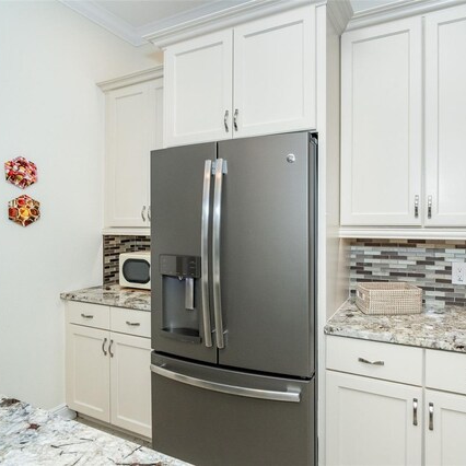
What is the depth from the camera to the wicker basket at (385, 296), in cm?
170.8
